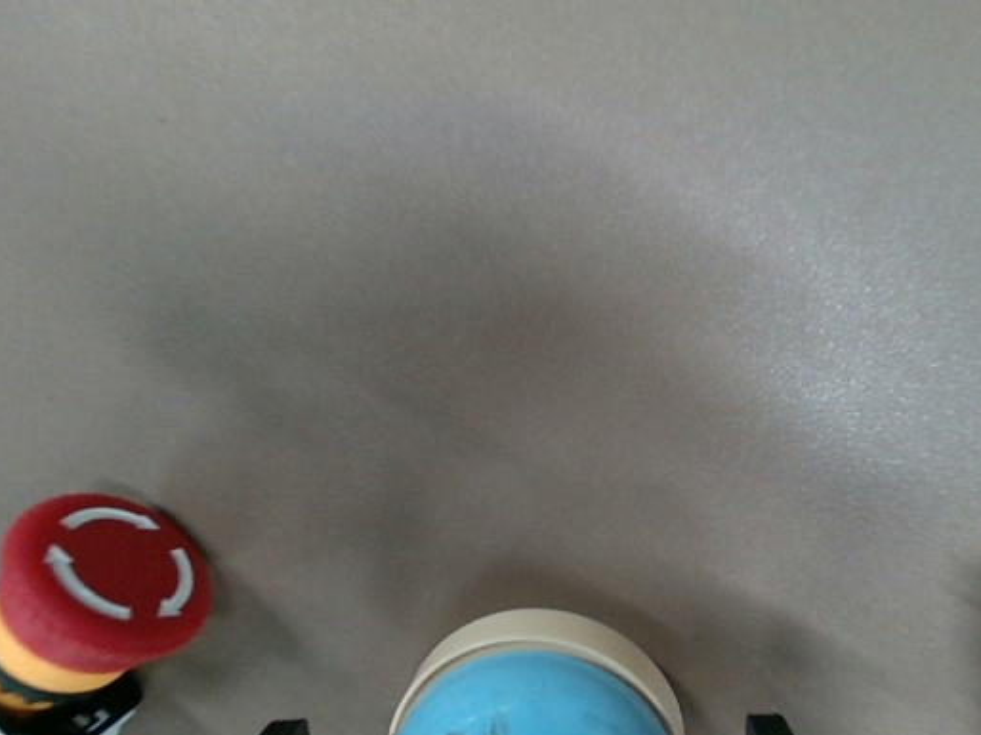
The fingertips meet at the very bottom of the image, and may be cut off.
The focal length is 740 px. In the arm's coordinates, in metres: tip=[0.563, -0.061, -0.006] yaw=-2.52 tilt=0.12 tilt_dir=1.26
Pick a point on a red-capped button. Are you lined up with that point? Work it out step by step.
Red-capped button: pixel (104, 590)
Spot straight below the gripper: (528, 729)
Gap right in the picture ≈ -0.074 m
Gap up in the picture ≈ 0.042 m
Picture right, in the arm's axes = (cos(yaw), sin(yaw)) = (cos(-2.52), sin(-2.52)) = (-0.813, -0.582)
Picture up, in the arm's axes = (-sin(yaw), cos(yaw)) = (0.582, -0.813)
Move = gap right × picture right + gap up × picture up = -0.074 × (-0.813, -0.582) + 0.042 × (0.582, -0.813) = (0.085, 0.009) m
Goal = tip + move = (0.563, -0.061) + (0.085, 0.009) = (0.648, -0.052) m
Distance to move = √(0.085² + 0.009²) = 0.085 m
Lined up (within 0.02 m)? 0.085 ≥ 0.02, so no
